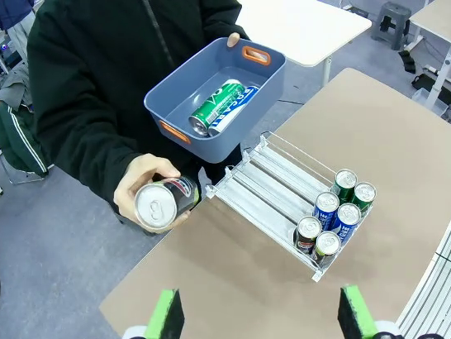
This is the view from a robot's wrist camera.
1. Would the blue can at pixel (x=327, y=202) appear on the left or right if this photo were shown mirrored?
Left.
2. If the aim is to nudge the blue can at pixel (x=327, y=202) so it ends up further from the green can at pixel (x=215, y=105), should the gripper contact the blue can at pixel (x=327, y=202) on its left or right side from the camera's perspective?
Left.
